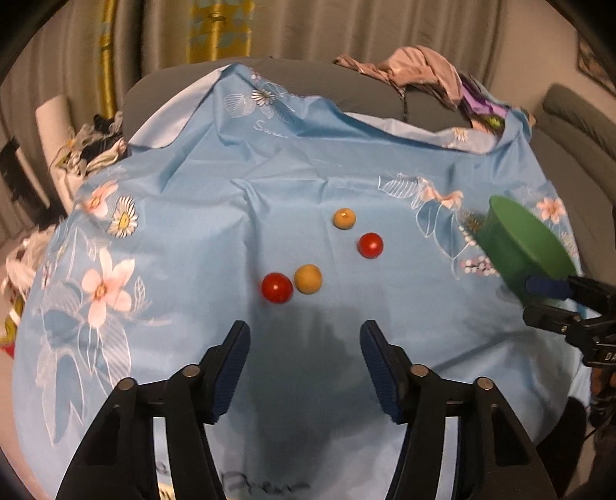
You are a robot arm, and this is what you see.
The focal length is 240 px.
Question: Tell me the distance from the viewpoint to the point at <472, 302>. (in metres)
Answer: 0.226 metres

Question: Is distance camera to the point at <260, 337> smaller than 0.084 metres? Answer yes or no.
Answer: no

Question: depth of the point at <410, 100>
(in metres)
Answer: 0.523 metres

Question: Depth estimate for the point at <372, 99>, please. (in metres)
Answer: 0.503 metres

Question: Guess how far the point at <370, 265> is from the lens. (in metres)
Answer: 0.253 metres

